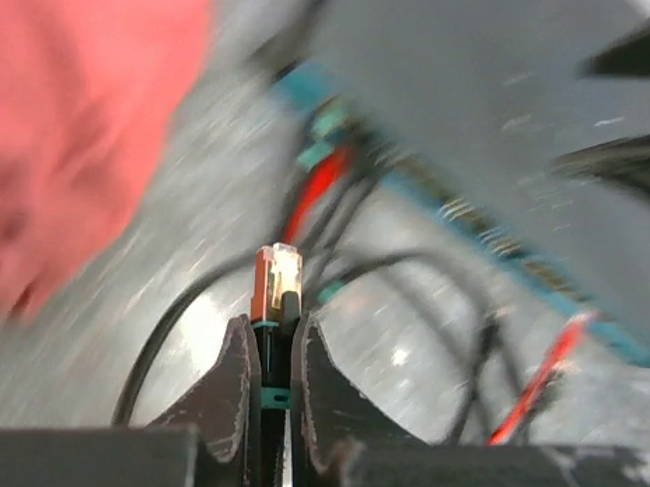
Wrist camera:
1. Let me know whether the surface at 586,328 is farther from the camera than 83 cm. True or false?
false
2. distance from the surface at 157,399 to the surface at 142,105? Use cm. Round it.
Best guess: 16 cm.
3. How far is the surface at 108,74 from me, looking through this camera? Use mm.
I'd say 269 mm.
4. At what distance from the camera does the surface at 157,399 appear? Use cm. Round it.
It's 30 cm away.
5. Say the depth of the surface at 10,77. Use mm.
241 mm or so.
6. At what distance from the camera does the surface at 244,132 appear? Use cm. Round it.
Roughly 34 cm from the viewpoint.
